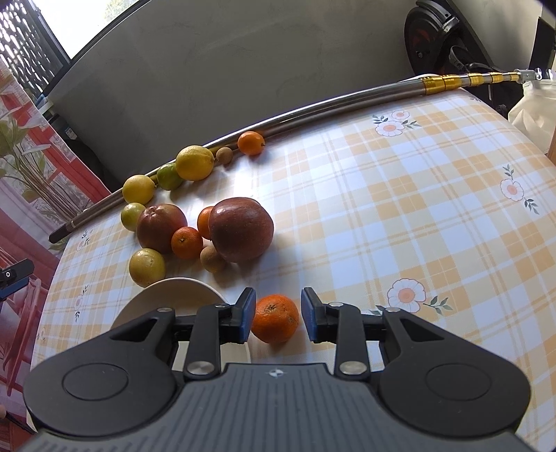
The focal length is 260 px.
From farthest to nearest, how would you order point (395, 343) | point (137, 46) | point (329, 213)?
point (137, 46), point (329, 213), point (395, 343)

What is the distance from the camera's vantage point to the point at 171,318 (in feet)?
0.283

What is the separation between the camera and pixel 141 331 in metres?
0.079

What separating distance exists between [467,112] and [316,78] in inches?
44.59

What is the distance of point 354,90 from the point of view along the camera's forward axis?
49.11 inches

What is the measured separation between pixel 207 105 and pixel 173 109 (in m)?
0.202

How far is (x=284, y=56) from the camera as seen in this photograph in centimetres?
110.7

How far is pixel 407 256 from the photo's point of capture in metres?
0.201

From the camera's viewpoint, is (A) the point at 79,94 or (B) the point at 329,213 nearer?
(B) the point at 329,213

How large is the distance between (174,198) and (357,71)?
1252mm

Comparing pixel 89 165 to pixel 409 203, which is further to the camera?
pixel 89 165

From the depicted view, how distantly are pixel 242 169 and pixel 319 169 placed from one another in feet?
0.396

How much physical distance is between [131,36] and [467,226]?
1548mm

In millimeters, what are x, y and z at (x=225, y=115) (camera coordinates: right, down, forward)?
(-289, -649, 1353)

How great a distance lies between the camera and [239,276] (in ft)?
0.845

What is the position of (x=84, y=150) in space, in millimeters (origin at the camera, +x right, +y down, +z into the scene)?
(-1243, -517, 1289)

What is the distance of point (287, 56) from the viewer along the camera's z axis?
110.2 centimetres

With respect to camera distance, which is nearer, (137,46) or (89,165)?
(137,46)

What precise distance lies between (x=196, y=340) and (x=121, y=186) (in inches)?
76.44

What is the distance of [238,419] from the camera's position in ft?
0.137

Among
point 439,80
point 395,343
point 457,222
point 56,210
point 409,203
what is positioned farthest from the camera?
point 56,210

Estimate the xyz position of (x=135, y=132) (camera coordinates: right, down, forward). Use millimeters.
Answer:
(-879, -603, 1366)

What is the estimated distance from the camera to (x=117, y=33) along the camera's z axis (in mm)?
873
